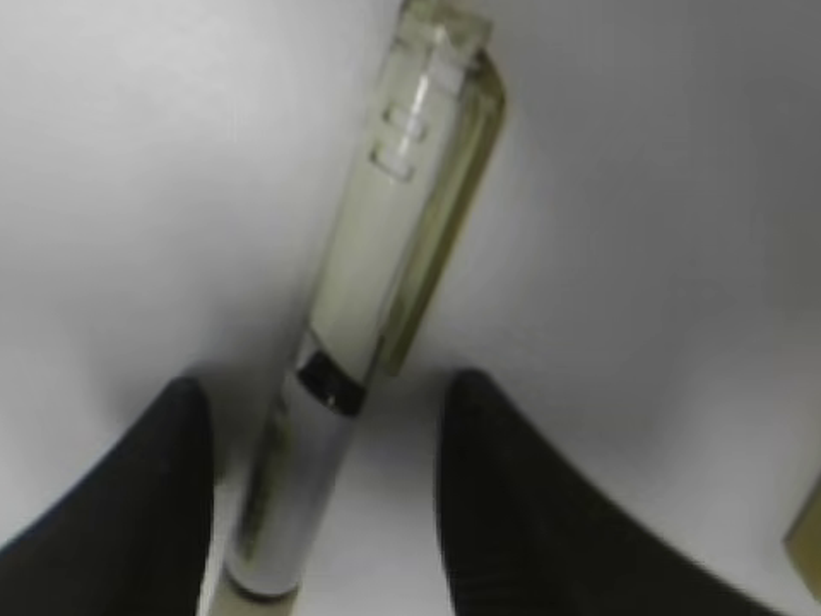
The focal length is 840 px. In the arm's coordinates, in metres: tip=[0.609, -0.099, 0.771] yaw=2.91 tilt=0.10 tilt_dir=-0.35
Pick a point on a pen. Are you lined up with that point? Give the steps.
Pen: pixel (336, 399)
Spot straight below the gripper: (330, 439)
Offset right in the picture ~ 0.002 m
Offset up in the picture ~ 0.013 m
Picture right, in the arm's axes = (cos(yaw), sin(yaw)) = (cos(2.91), sin(2.91)) = (-0.973, 0.230)
Picture up, in the arm's axes = (-sin(yaw), cos(yaw)) = (-0.230, -0.973)
Move = offset right * picture right + offset up * picture up = 0.002 * (-0.973, 0.230) + 0.013 * (-0.230, -0.973) = (-0.005, -0.012) m
Target = tip + move = (0.609, -0.099) + (-0.005, -0.012) = (0.604, -0.111) m
Distance to move = sqrt((-0.005)**2 + (-0.012)**2) = 0.013 m
Lined up (within 0.02 m)? 0.013 < 0.02, so yes
